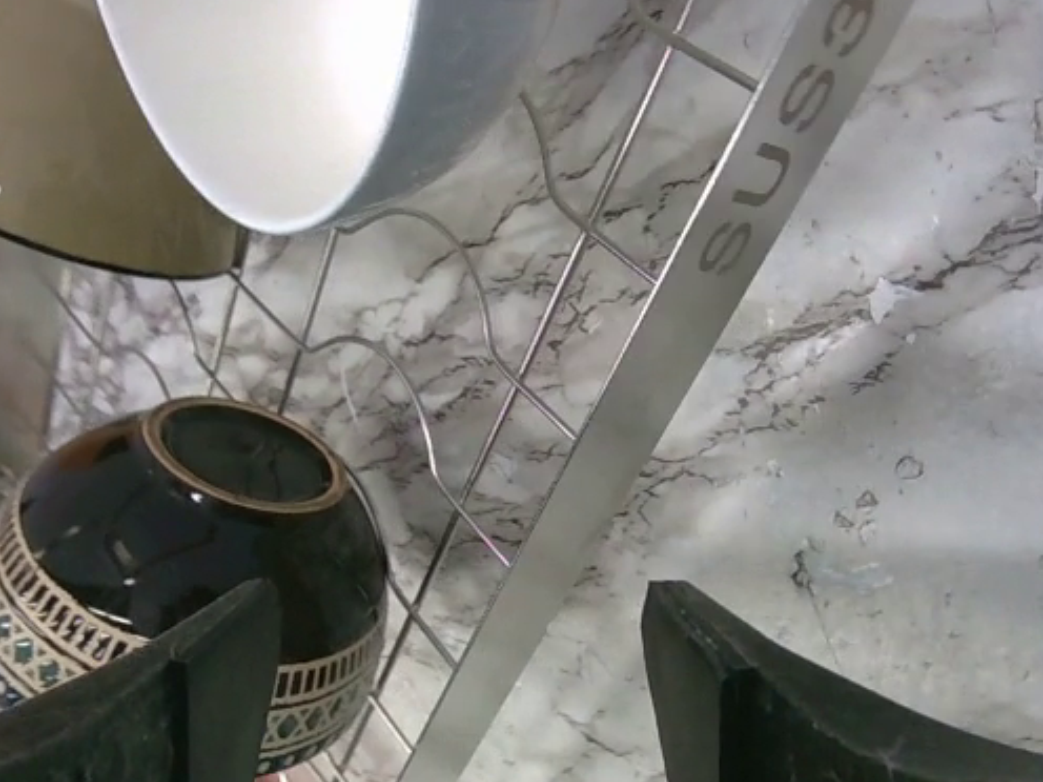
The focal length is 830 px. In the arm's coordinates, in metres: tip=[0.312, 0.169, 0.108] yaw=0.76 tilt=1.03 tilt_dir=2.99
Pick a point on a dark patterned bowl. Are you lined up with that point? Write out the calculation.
Dark patterned bowl: pixel (198, 497)
Where the gripper would land, going straight down: (720, 527)
Gap right in the picture ~ -0.076 m
Gap up in the picture ~ 0.012 m
Picture right, in the arm's axes = (cos(yaw), sin(yaw)) = (cos(0.76), sin(0.76)) = (0.725, 0.689)
Picture up, in the arm's axes = (-sin(yaw), cos(yaw)) = (-0.689, 0.725)
Move = gap right * picture right + gap up * picture up = -0.076 * (0.725, 0.689) + 0.012 * (-0.689, 0.725) = (-0.063, -0.044) m
Goal = tip + move = (0.312, 0.169) + (-0.063, -0.044) = (0.249, 0.125) m
Distance to move = sqrt((-0.063)**2 + (-0.044)**2) = 0.077 m
Lined up (within 0.02 m)? 0.077 >= 0.02, so no
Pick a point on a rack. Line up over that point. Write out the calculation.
Rack: pixel (728, 236)
Where the gripper would land, going straight down: (720, 527)
Gap right in the picture ~ 0.037 m
Gap up in the picture ~ 0.061 m
Picture right, in the arm's axes = (cos(yaw), sin(yaw)) = (cos(0.76), sin(0.76)) = (0.725, 0.689)
Picture up, in the arm's axes = (-sin(yaw), cos(yaw)) = (-0.689, 0.725)
Move = gap right * picture right + gap up * picture up = 0.037 * (0.725, 0.689) + 0.061 * (-0.689, 0.725) = (-0.015, 0.070) m
Goal = tip + move = (0.312, 0.169) + (-0.015, 0.070) = (0.297, 0.239) m
Distance to move = sqrt((-0.015)**2 + 0.070**2) = 0.072 m
Already lined up (within 0.02 m)? 0.072 >= 0.02, so no
